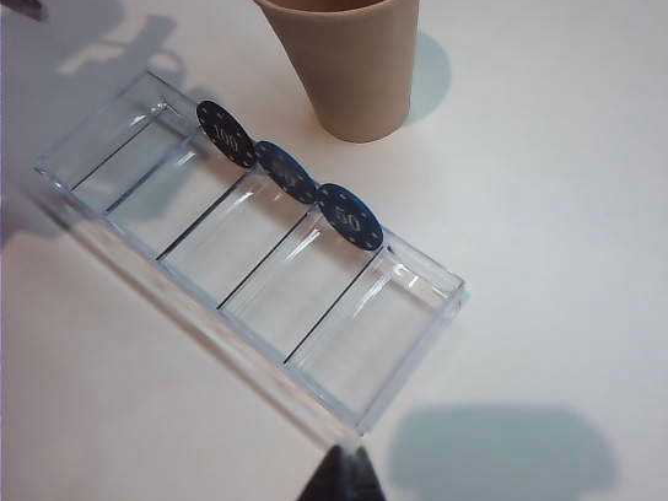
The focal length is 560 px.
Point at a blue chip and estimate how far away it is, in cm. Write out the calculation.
Location: (348, 214)
Endpoints: (320, 187), (379, 246)
Apparent span = sqrt((379 - 320)^2 + (246 - 187)^2) = 83 px
True span: about 3.7 cm
Depth = focal length * true span / apparent span = 560 * 3.7 / 83 = 25.0 cm
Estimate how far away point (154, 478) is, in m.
0.228
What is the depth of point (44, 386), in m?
0.249
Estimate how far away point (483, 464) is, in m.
0.222
